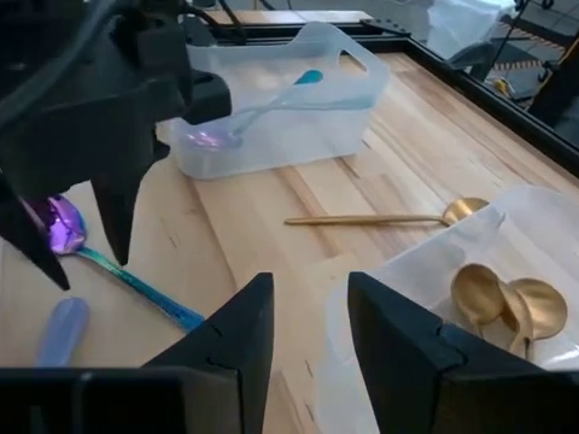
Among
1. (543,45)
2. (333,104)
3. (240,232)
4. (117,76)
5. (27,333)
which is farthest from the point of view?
(543,45)

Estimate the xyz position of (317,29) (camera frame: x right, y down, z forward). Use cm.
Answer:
(3.0, -20.2, 42.2)

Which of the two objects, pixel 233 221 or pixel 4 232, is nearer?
pixel 4 232

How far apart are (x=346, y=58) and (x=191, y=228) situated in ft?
1.301

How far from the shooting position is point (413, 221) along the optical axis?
13.08 inches

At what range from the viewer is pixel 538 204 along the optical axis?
377 mm

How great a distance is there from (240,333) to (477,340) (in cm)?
4.1

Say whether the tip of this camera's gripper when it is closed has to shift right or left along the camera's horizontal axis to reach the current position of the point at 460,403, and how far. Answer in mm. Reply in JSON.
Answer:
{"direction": "right", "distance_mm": 17}

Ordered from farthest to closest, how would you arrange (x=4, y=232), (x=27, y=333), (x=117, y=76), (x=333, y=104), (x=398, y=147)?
(x=398, y=147) > (x=333, y=104) > (x=27, y=333) > (x=4, y=232) > (x=117, y=76)

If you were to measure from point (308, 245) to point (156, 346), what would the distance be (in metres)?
0.128

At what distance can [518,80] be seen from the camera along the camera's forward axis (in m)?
2.800

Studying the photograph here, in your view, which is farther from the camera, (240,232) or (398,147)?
(398,147)

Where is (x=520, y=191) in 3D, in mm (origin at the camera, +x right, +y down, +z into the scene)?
(226, -25, 387)

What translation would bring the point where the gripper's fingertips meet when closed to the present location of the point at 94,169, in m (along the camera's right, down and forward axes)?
(-0.071, -0.035, 0.015)

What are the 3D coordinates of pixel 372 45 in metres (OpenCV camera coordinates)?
(0.122, -0.255, 0.583)

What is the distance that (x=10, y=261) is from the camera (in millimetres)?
245

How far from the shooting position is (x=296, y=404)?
0.210 metres

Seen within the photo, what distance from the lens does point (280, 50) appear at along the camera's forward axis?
45.7 cm

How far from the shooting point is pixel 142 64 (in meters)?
0.128

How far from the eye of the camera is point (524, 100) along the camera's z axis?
2.546m

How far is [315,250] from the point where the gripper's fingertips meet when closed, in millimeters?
183

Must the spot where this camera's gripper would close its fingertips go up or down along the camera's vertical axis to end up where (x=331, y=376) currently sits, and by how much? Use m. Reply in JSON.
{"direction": "down", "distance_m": 0.072}

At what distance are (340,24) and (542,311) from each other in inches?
20.47

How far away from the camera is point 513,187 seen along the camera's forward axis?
1.276ft

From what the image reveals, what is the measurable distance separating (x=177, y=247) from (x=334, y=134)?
0.180 m

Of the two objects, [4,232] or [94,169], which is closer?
[94,169]

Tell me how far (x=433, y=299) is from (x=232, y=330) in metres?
0.236
